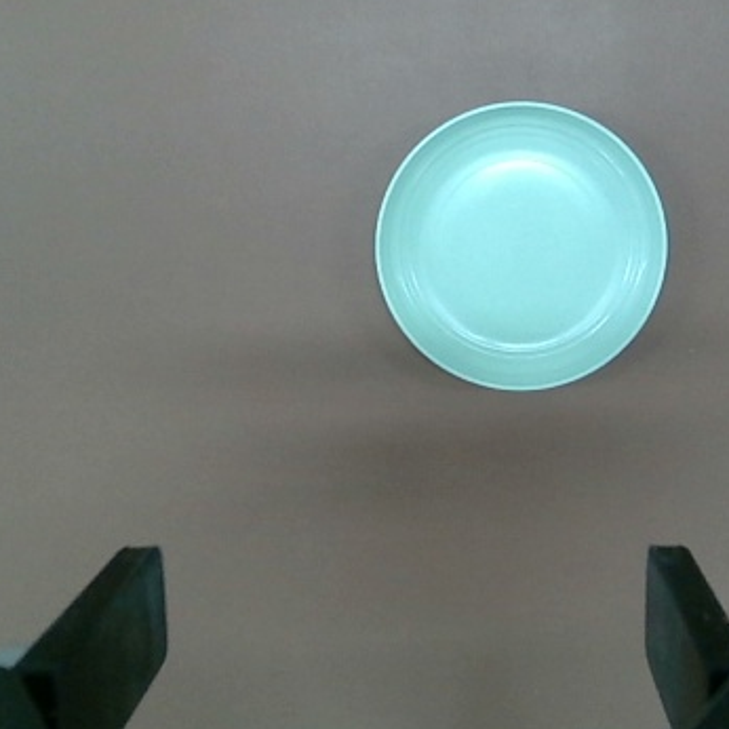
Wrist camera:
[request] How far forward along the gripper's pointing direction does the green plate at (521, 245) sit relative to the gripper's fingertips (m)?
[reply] Roughly 0.410 metres ahead of the tips.
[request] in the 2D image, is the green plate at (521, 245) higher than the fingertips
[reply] Yes.
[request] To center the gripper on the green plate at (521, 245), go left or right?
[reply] That's right.
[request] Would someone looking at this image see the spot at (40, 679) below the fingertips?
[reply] Yes.
